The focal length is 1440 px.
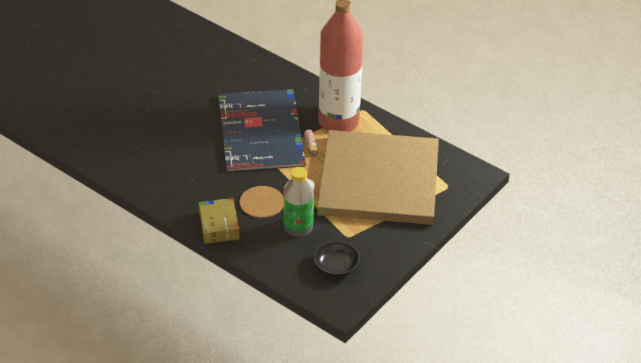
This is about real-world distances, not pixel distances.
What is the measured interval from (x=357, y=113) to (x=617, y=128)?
3.964 feet

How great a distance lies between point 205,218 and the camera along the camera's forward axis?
9.269 feet

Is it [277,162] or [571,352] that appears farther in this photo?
[571,352]

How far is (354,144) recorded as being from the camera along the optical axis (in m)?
3.000

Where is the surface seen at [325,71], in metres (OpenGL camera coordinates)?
(0.010, 0.227, -2.963)

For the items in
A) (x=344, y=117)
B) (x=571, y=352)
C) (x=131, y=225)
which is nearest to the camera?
(x=344, y=117)

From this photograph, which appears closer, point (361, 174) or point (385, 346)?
point (361, 174)

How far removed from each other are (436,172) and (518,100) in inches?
47.29

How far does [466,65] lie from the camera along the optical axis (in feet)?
13.764

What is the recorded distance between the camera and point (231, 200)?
2.865 m

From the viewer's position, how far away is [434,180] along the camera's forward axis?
9.600 feet

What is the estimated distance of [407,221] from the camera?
2866 mm

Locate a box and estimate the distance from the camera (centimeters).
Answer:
(218, 221), 282.1 centimeters

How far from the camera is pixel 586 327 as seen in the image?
347.0 cm

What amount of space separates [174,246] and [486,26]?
4.211ft

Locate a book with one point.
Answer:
(261, 130)

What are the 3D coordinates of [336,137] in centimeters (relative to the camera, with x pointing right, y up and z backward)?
(3.4, 9.3, -301.6)

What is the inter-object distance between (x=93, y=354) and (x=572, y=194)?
1.330 m

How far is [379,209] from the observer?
2.861 m
